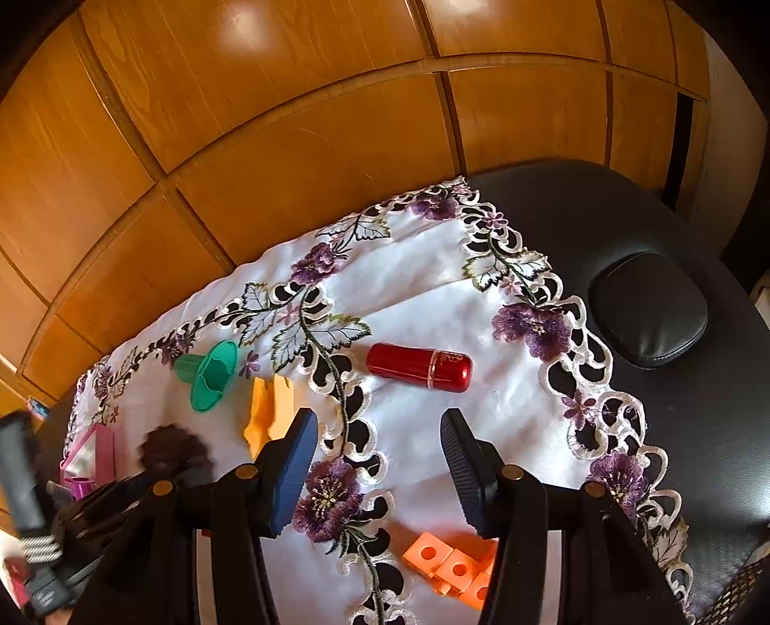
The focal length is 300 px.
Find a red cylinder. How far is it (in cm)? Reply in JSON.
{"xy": [439, 369], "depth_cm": 18.2}
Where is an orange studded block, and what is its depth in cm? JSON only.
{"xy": [429, 552], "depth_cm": 12.4}
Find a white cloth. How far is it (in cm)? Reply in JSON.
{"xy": [402, 274], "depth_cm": 26.7}
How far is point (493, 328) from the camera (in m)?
0.21
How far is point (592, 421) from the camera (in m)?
0.15
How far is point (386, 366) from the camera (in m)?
0.20
